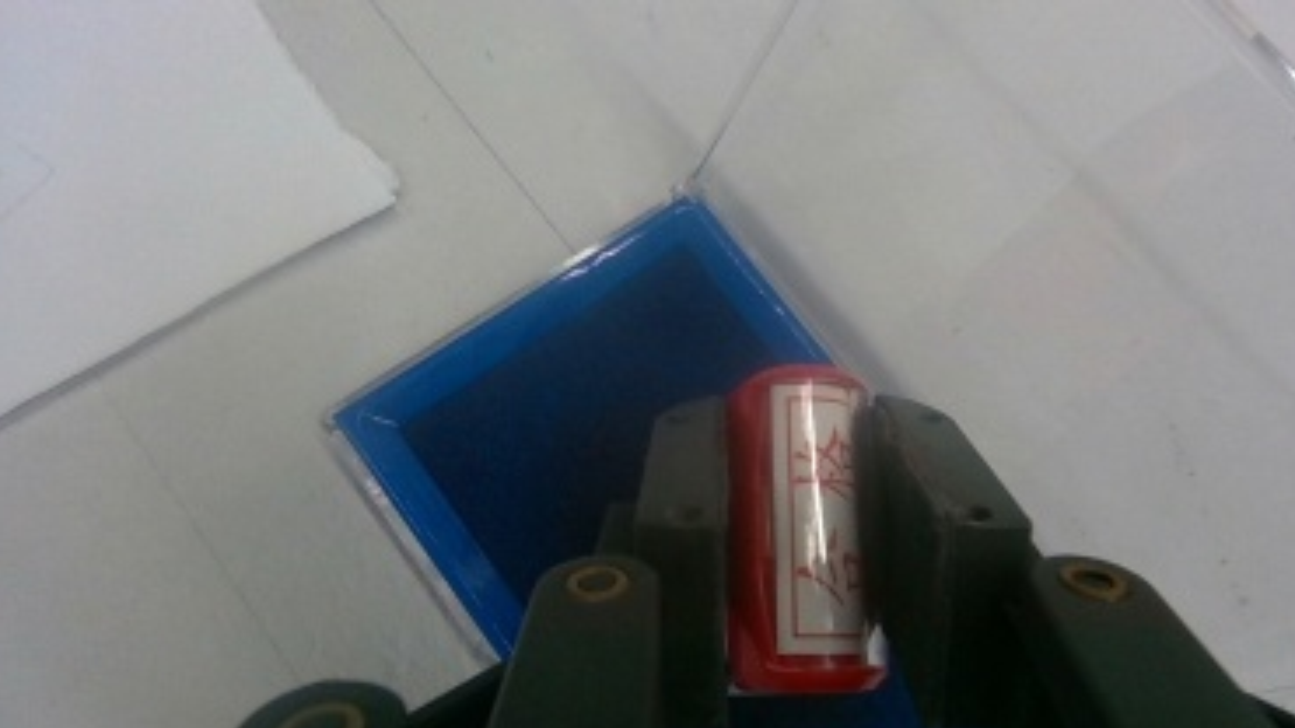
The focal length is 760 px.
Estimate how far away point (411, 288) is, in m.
0.161
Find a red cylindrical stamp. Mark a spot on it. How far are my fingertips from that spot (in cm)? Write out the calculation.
Where the fingertips would meet: at (790, 463), depth ≈ 11.2 cm
Red cylindrical stamp: at (799, 652), depth ≈ 8.5 cm
Ahead = object depth − fingertip depth = 8.5 − 11.2 = -2.7 cm
Right of the fingertips ≈ -0.1 cm
Down from the fingertips ≈ 2.0 cm
Straight-line distance = √(ahead² + right² + down²) = √((-2.7)² + (-0.1)² + 2.0²) = 3.4 cm
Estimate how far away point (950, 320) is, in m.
0.177
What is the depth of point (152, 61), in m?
0.166
